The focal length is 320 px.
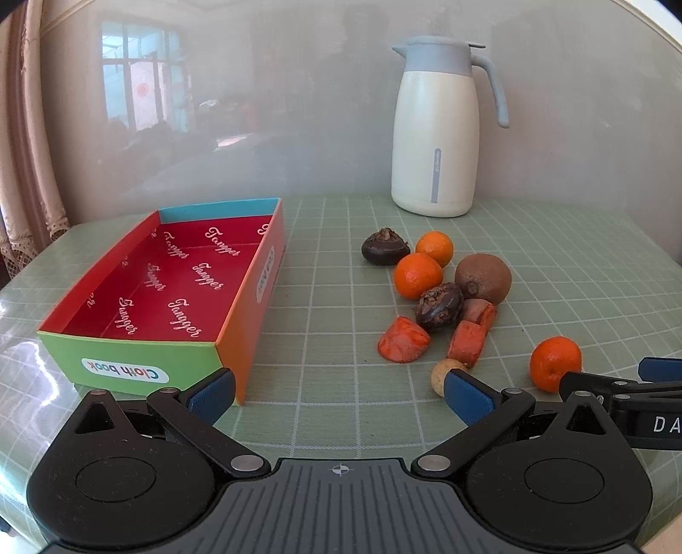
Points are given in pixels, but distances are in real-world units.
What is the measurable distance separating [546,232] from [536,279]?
0.501ft

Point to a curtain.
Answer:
(26, 149)

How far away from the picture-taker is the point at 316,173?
0.517m

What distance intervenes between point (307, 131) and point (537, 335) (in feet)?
1.475

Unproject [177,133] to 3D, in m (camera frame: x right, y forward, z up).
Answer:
(-0.294, 0.466, 0.292)

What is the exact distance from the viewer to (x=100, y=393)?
7.5 cm

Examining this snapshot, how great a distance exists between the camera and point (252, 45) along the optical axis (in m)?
0.387

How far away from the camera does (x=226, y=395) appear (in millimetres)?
119

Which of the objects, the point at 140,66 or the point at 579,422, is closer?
the point at 579,422

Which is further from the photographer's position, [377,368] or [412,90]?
[412,90]

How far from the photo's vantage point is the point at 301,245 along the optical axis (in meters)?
0.367

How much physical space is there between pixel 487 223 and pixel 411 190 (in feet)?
0.395

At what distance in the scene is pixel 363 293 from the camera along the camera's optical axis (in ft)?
0.939

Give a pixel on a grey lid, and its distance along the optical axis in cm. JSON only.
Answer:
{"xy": [438, 58], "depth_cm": 31.1}

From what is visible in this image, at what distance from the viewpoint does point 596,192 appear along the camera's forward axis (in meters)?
0.495

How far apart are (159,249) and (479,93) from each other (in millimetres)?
544

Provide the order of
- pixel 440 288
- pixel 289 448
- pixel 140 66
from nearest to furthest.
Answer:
pixel 289 448
pixel 440 288
pixel 140 66

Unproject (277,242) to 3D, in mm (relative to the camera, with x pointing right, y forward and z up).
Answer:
(-64, 311, 53)

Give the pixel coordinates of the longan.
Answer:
(440, 374)

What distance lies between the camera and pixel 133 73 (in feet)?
1.265
